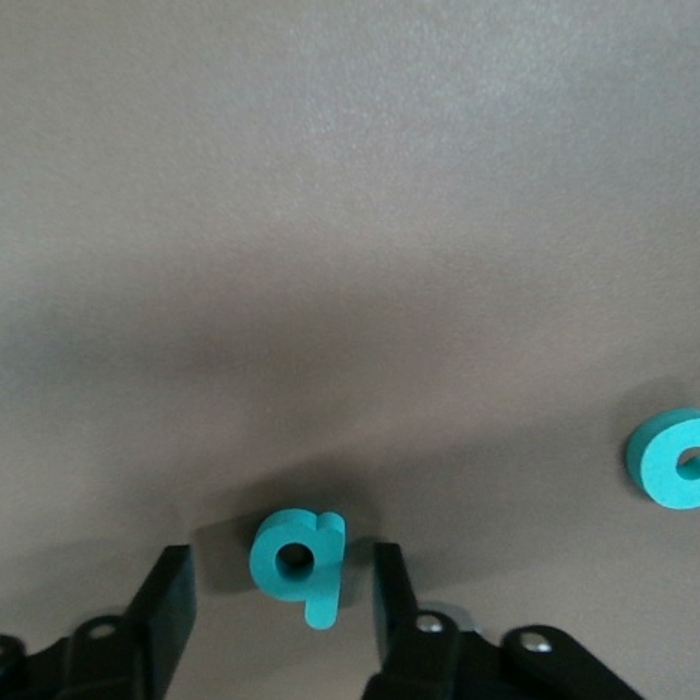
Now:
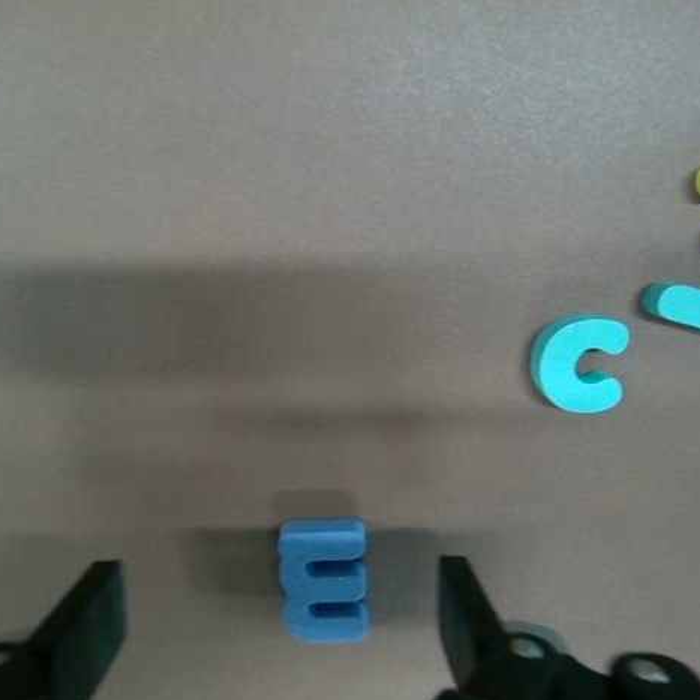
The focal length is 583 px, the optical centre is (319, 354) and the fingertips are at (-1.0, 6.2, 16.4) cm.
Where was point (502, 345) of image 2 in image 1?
[596, 451]
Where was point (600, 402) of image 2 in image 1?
out of view
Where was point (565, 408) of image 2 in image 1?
[669, 506]
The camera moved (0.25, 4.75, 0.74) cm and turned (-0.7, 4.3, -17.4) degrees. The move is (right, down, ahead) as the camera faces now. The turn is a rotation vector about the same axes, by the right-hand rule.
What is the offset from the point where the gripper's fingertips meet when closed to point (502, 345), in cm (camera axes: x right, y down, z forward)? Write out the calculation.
Same point in image 1: (596, 451)
Lens distortion: small
Without the rotation = (596, 451) rotated by (0.7, -4.3, 17.4) degrees = (505, 510)
Shift in y = 510 - 345 = 165 px
Pixels from centre = 510 - 354 = 156 px
Depth = (focal length · move down - pixels from centre · move ahead) / shift = (583 · 4.75 - 156 · 0.74) / 165 = (2769.25 - 115.44) / 165 = 2653.81 / 165 = 16.1 cm
Right of the camera = (x - centre x) · depth / focal length = (502 - 319) · 16.1 / 583 = 5.1 cm
Down from the camera = (y - centre y) · depth / focal length = (345 - 354) · 16.1 / 583 = -0.2 cm
Offset = (right, down, depth) - fingertips = (5.1, -0.2, 16.1) - (-1.0, 6.2, 16.4) = (6.1, -6.4, -0.3) cm
Between the fingers? no
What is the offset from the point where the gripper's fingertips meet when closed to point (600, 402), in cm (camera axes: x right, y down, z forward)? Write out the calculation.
Same point in image 1: out of view, so can't triangulate
Estimated depth ≈ 14.7 cm
Right of the camera = (x - centre x) · depth / focal length = (600 - 319) · 14.7 / 583 = 7.1 cm
Down from the camera = (y - centre y) · depth / focal length = (402 - 354) · 14.7 / 583 = 1.2 cm
Offset = (right, down, depth) - fingertips = (7.1, 1.2, 14.7) - (-1.0, 6.2, 16.4) = (8.1, -5.0, -1.7) cm
Between the fingers? no
